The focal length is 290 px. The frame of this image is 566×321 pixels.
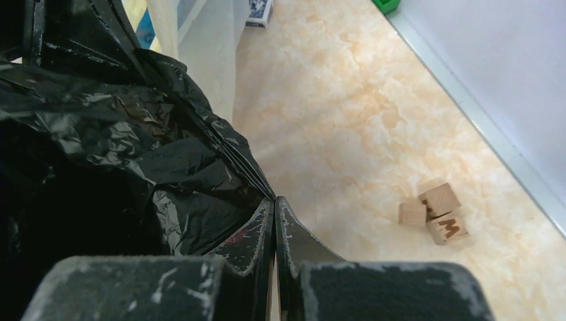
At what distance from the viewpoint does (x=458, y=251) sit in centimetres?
34.0

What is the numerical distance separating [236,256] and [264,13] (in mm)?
455

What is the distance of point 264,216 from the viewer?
0.111m

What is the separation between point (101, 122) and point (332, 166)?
0.933ft

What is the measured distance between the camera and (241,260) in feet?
0.235

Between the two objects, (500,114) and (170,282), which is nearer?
(170,282)

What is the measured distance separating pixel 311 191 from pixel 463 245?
193 mm

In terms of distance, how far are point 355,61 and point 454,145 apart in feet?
0.582

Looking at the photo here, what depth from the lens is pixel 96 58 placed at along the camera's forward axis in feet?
0.653

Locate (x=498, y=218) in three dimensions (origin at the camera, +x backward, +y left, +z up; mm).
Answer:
(-341, -257, -67)

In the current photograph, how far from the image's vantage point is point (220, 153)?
0.177m

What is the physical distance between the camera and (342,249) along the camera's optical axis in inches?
14.26

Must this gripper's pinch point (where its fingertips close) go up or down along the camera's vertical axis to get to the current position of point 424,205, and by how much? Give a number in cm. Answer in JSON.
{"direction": "down", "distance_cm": 3.0}

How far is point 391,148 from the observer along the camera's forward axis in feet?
1.254

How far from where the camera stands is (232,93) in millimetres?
406

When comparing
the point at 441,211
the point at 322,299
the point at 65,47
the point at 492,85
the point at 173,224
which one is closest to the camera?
the point at 322,299

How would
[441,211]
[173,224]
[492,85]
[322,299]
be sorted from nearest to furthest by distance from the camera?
1. [322,299]
2. [173,224]
3. [441,211]
4. [492,85]

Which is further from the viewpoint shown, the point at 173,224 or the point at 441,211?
the point at 441,211

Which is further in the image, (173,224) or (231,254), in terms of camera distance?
(173,224)

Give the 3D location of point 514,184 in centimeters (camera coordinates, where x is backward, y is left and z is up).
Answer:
(-34.8, -28.2, -2.7)

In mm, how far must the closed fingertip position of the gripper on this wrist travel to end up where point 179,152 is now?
67

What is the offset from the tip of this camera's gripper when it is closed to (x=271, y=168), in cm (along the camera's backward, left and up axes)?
(-25.4, 1.2, 1.2)

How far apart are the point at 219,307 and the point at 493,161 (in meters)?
0.421

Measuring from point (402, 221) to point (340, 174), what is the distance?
95mm

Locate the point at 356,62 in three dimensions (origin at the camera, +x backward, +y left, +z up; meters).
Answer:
(-0.420, -0.106, 0.146)

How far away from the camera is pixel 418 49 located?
421mm

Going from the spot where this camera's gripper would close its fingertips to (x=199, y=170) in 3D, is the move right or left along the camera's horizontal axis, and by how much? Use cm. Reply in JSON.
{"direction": "left", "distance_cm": 4.5}
